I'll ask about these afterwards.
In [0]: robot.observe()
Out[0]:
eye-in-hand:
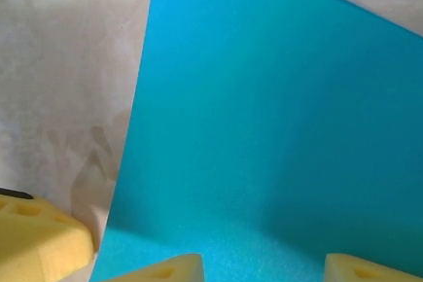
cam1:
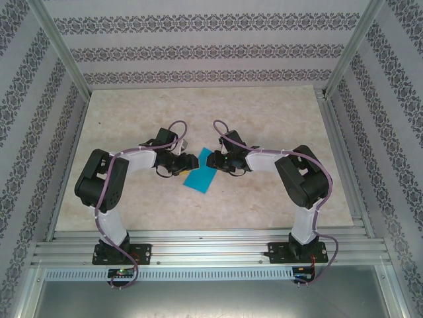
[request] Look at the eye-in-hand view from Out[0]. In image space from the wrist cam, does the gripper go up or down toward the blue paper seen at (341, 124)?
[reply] up
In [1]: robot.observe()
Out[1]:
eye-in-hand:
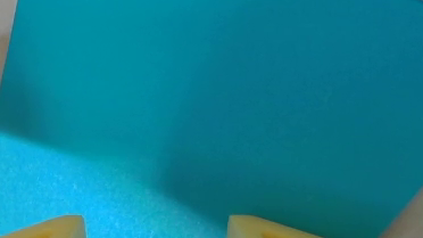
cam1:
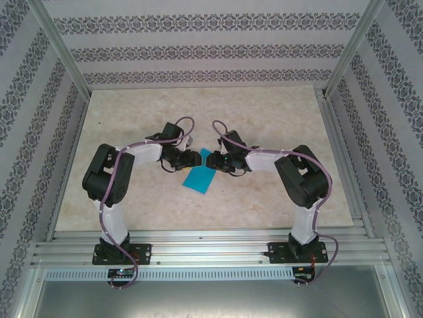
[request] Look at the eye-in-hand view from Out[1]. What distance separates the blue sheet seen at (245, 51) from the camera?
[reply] 86 mm
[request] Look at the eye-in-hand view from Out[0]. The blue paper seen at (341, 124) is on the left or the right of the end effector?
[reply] right
